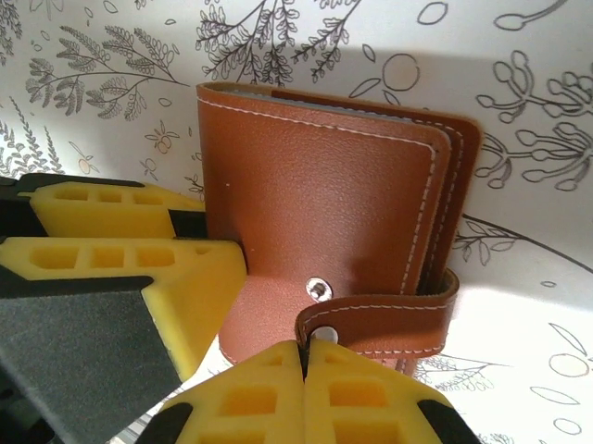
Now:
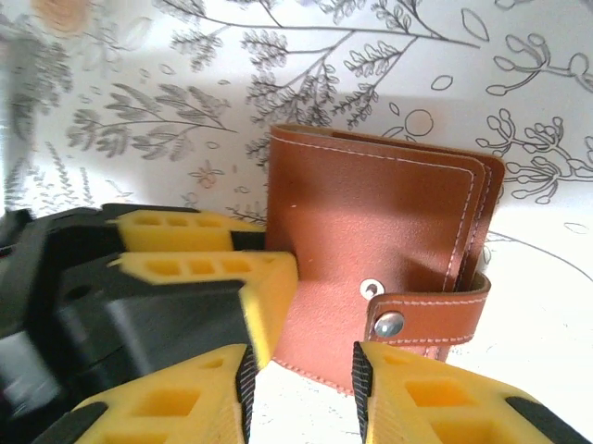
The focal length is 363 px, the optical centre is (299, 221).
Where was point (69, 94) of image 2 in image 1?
[20, 40]
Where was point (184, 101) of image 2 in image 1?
[132, 47]
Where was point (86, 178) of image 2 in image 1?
[50, 138]
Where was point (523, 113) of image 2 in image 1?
[548, 56]
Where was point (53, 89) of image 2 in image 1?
[5, 34]
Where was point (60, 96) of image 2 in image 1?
[13, 43]
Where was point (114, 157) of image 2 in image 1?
[72, 115]
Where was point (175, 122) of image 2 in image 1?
[125, 74]
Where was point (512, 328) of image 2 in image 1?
[512, 348]
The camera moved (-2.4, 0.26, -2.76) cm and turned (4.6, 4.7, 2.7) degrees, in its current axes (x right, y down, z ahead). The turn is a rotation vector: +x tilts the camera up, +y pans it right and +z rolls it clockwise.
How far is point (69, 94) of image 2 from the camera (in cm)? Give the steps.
Same point in image 1: (20, 40)
Lens distortion: small
With the camera's turn undone = (20, 40) rotated by (-4.6, -4.7, -2.7) degrees = (-27, 78)
Parallax in x = -27 - 69 = -96 px
Pixels from centre = -27 - 299 = -326 px
Depth = (focal length * move right - pixels from centre * move ahead) / parallax = (363 * (-2.4) - (-326) * (-2.76)) / (-96) = (-871.2 - 899.76) / (-96) = -1770.96 / (-96) = 18.4 cm
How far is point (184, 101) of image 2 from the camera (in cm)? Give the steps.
Same point in image 1: (132, 47)
Lens distortion: small
With the camera's turn undone = (132, 47) rotated by (-4.6, -4.7, -2.7) degrees = (93, 84)
Parallax in x = 93 - 184 = -91 px
Pixels from centre = 93 - 299 = -206 px
Depth = (focal length * move right - pixels from centre * move ahead) / parallax = (363 * (-2.4) - (-206) * (-2.76)) / (-91) = (-871.2 - 568.56) / (-91) = -1439.76 / (-91) = 15.8 cm
